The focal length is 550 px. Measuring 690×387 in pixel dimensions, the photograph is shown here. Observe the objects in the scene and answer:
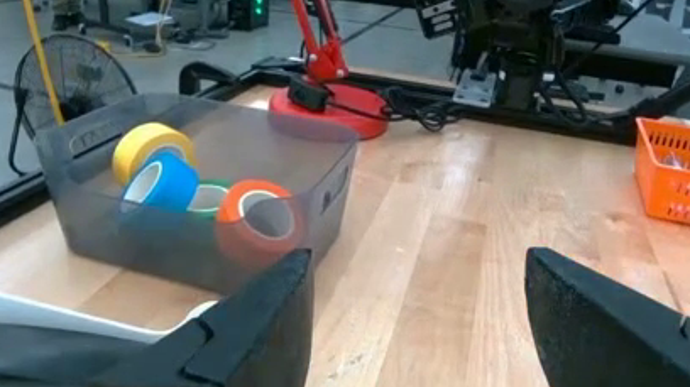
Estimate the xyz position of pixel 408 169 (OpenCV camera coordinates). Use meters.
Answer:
(0.065, -0.025, 0.559)

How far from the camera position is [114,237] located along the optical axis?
0.366 m

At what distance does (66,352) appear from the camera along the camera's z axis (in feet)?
0.766

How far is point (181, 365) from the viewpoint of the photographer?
0.064 m

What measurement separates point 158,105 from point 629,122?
55.4 centimetres

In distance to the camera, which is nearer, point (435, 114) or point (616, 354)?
point (616, 354)

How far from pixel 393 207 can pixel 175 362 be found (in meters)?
0.426

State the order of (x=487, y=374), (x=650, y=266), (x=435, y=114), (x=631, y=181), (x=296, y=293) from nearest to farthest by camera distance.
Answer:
(x=296, y=293) → (x=487, y=374) → (x=650, y=266) → (x=631, y=181) → (x=435, y=114)

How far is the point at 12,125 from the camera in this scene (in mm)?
2736

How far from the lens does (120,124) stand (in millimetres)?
448

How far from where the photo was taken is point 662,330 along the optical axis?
0.228 feet

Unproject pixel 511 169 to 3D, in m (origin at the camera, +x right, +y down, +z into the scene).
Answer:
(0.178, -0.026, 0.578)

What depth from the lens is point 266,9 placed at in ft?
16.261

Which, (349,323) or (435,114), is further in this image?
(435,114)

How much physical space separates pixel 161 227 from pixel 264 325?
29.3 cm

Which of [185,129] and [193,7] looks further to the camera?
[193,7]

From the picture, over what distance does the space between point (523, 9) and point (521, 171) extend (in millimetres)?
168

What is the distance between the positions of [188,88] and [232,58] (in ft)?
11.607

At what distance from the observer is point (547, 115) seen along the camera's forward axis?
2.290 feet

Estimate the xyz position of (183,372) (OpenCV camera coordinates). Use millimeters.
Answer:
(-18, 20, 62)

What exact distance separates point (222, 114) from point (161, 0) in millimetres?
4498

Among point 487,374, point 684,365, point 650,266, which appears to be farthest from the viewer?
point 650,266

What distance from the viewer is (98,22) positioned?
4.392m
